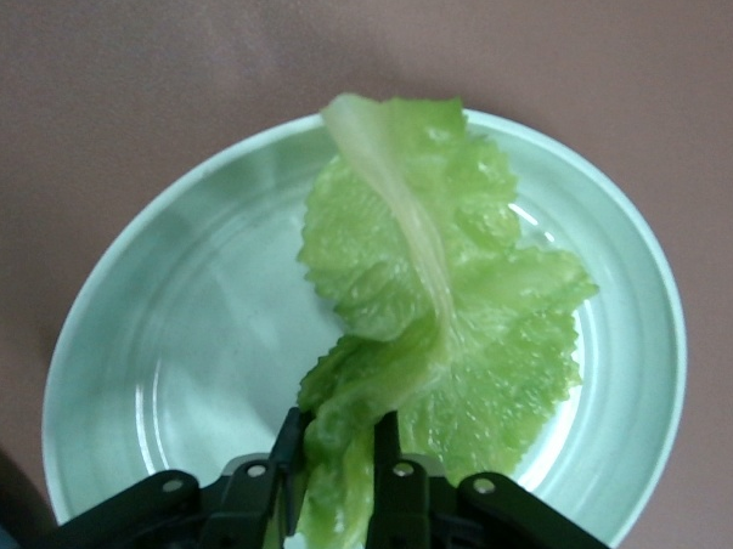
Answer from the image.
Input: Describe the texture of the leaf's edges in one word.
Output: Ruffled
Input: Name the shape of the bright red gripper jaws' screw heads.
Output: Round, but the jaws are black
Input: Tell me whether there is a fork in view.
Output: No
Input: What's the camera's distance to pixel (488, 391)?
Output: 14.2 cm
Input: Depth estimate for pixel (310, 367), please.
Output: 15.3 cm
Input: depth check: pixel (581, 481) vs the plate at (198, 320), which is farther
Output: pixel (581, 481)
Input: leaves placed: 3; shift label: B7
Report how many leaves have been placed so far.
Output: 3 leaves
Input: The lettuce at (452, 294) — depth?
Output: 13.5 cm
